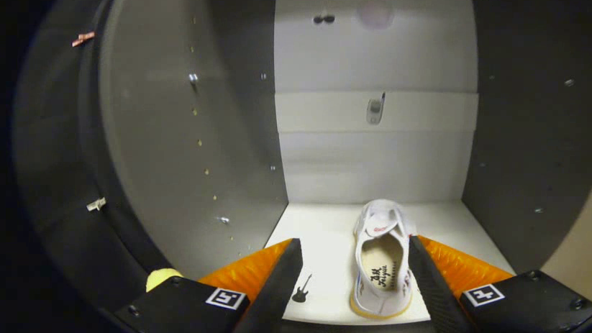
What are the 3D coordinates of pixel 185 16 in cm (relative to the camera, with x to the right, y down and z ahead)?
(-10.7, -13.6, 14.6)

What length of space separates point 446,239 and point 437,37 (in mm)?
363

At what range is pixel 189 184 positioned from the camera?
0.624 feet

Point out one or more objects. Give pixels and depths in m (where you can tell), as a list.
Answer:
- shoe (383, 259): 0.255 m
- mobile phone sticker (375, 108): 0.337 m
- open door (60, 162)
- back panel (376, 68): 0.311 m
- white shelf (322, 234): 0.340 m
- cabinet (178, 111): 0.172 m

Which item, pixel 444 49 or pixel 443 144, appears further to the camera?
pixel 443 144

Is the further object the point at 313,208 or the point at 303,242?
the point at 313,208

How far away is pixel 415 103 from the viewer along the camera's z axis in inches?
12.44

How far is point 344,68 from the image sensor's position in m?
0.32

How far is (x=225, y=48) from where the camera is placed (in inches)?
8.63

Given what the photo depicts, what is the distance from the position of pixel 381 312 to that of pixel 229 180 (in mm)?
218

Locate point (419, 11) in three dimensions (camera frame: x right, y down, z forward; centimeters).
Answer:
(17.5, -27.5, 25.1)

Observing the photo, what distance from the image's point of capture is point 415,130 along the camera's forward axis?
1.098 feet

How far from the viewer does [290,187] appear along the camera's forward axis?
0.43 meters

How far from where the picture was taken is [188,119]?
185 mm

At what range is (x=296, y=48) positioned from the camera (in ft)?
1.08

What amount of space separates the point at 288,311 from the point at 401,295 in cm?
11.9

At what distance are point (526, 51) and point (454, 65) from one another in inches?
5.56

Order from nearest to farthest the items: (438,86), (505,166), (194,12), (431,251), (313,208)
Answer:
(431,251) < (194,12) < (505,166) < (438,86) < (313,208)
